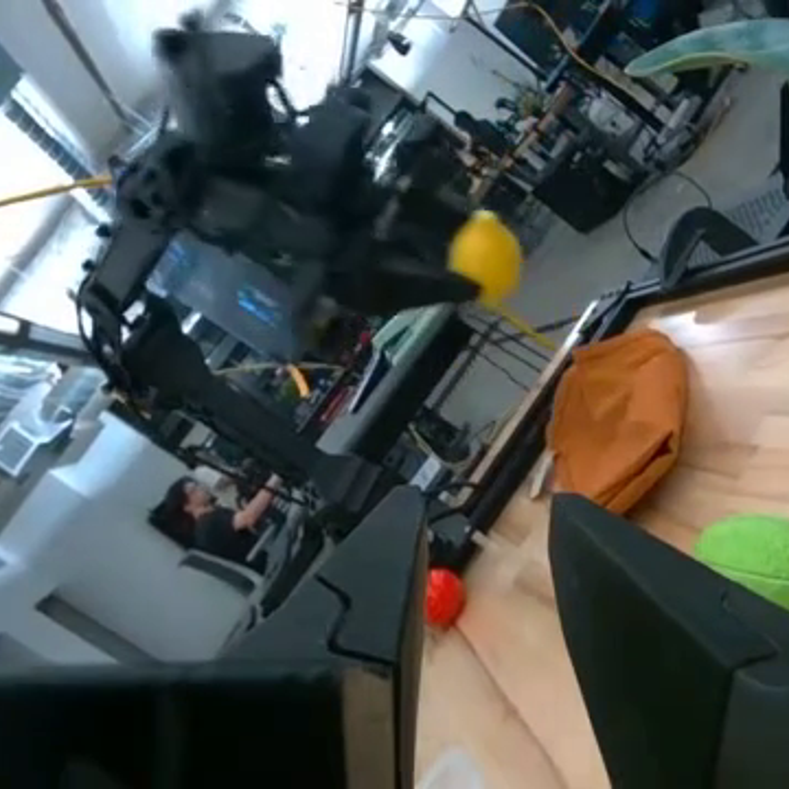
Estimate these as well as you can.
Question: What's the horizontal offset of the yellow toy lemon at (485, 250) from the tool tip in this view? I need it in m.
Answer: Close to 0.034 m right.

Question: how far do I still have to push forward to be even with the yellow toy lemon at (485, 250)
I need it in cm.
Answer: Roughly 32.5 cm ahead of the tips.

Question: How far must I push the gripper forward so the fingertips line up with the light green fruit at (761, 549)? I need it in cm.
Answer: I'd say 18.6 cm.

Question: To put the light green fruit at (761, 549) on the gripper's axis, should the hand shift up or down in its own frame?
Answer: It's down in the gripper's frame.

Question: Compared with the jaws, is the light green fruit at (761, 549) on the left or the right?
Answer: Right, judging by the image.

